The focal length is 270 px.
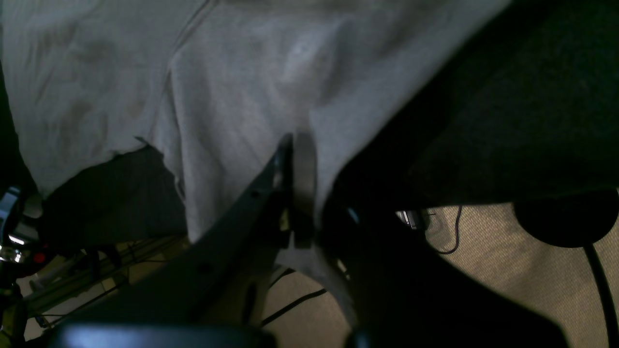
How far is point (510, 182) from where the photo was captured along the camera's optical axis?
0.092 meters

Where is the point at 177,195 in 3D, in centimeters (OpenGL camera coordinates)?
(-10.2, -1.6, -20.3)

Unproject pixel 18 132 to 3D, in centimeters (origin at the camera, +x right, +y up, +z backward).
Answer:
(-45.5, 6.6, -40.4)

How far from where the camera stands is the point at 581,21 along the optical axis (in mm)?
71

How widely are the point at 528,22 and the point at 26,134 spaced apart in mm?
567

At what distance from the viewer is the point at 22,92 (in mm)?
336

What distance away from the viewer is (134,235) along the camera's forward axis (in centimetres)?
27.7

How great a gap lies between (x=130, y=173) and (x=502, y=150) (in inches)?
10.65

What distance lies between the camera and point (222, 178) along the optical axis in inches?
5.70

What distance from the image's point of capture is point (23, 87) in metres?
0.328

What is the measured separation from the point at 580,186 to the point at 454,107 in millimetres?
45

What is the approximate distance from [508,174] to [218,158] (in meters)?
0.129

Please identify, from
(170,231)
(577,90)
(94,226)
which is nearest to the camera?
(577,90)

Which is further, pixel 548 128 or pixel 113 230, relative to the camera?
pixel 113 230

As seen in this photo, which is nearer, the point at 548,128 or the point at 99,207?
the point at 548,128

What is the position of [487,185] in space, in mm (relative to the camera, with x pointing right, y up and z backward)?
(64, -4, -96)

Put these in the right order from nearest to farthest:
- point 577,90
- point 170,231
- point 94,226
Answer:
point 577,90, point 170,231, point 94,226

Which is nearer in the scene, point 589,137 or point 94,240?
point 589,137

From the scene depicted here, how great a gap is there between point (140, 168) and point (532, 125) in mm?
255

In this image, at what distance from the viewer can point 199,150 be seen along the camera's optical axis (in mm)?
143

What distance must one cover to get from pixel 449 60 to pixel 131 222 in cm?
30.6

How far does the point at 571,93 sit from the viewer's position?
76 millimetres

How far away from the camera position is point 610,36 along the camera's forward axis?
0.068 m
